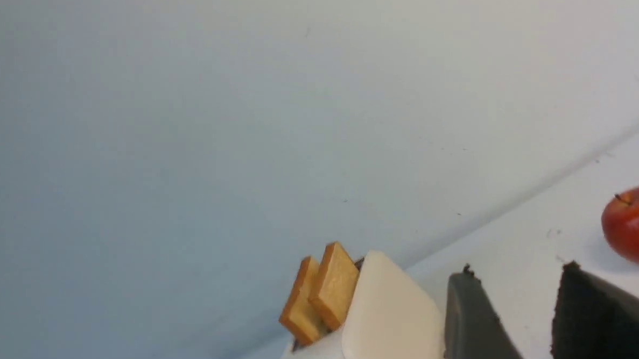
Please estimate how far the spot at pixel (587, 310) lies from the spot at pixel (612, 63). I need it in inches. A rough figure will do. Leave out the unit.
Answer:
26
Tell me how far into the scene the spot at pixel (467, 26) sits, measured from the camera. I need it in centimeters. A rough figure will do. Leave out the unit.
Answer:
64
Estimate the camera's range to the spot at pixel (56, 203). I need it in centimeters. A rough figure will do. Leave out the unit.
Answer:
80
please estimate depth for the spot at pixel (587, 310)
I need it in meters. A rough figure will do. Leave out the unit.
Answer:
0.09
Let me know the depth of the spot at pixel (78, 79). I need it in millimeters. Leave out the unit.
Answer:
714
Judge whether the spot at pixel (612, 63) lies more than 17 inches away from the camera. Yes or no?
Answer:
Yes.
